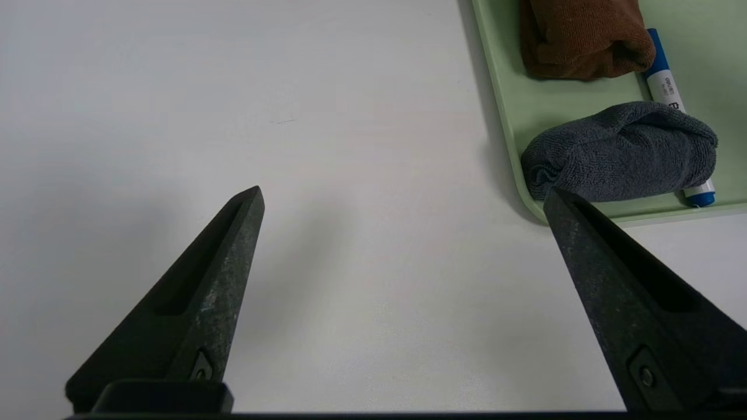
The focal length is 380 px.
The estimate for the length of the grey cloth is 122 millimeters.
For the grey cloth, the width is 59 millimeters.
The marker sits 288 millimeters from the camera.
